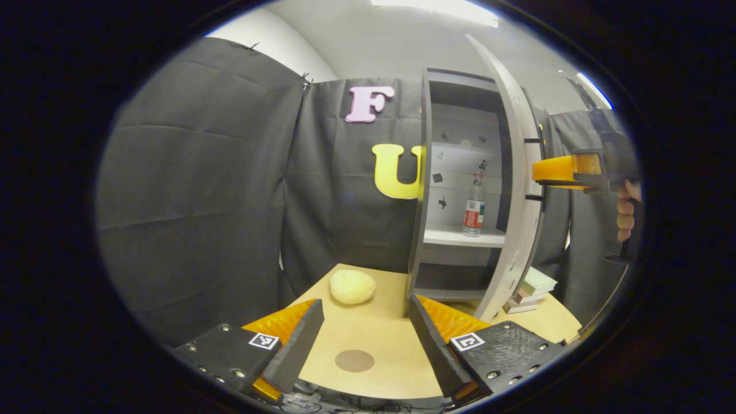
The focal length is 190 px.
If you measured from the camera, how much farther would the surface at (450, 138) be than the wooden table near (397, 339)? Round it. around 0.29 meters
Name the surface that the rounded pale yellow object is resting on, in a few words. A light wooden table
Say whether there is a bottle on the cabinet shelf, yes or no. Yes
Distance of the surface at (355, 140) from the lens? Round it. around 1.06 meters
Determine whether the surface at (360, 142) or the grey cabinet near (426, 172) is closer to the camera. the grey cabinet near (426, 172)
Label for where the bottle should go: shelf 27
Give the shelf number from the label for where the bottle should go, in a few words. Shelf 27
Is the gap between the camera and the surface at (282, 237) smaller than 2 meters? yes
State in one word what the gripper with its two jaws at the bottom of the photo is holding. Nothing
